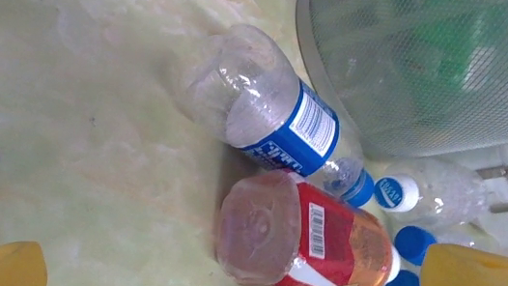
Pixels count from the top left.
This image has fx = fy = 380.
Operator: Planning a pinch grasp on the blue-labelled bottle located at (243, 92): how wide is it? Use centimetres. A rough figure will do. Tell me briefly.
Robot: The blue-labelled bottle located at (243, 92) measures 5 cm across.
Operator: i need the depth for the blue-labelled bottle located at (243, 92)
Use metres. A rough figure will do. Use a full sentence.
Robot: Along the camera's viewing axis, the blue-labelled bottle located at (243, 92) is 0.19 m out.
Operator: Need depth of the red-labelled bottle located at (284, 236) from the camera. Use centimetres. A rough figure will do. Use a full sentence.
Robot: The distance between the lens and the red-labelled bottle located at (284, 236) is 18 cm.
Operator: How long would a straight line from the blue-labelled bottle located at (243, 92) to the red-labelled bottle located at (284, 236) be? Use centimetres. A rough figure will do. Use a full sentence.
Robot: The distance separating the blue-labelled bottle located at (243, 92) and the red-labelled bottle located at (284, 236) is roughly 7 cm.
